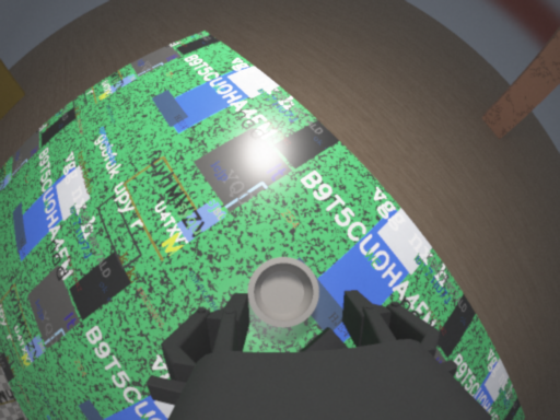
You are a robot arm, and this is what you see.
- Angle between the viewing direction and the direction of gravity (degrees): 22°
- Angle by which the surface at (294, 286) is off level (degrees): 1°
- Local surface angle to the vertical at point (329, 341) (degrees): 90°
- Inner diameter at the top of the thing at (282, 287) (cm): 5 cm
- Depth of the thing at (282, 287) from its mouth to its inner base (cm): 1 cm
